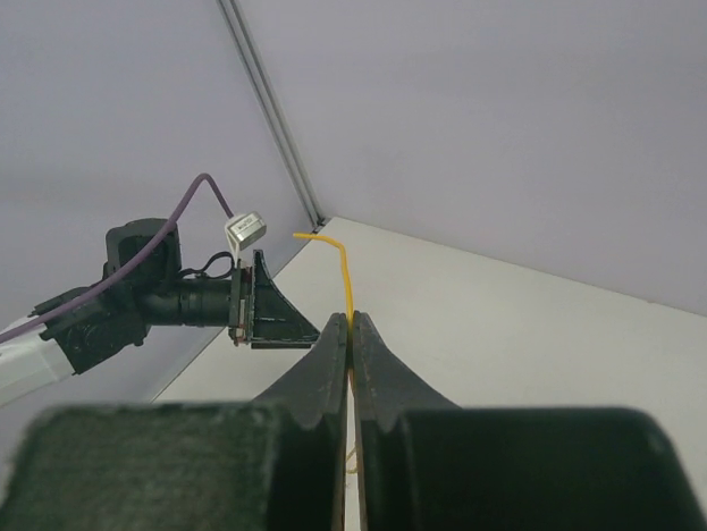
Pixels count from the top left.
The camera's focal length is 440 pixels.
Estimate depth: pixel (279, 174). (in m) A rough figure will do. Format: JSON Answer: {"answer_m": 1.05}
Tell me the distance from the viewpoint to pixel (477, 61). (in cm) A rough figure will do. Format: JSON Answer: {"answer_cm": 63}
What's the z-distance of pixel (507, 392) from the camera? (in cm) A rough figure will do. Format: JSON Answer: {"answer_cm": 68}
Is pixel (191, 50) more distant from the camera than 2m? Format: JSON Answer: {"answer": false}
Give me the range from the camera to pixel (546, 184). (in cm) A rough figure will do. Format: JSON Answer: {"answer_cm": 70}
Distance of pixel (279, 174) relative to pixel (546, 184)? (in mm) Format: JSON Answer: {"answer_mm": 603}
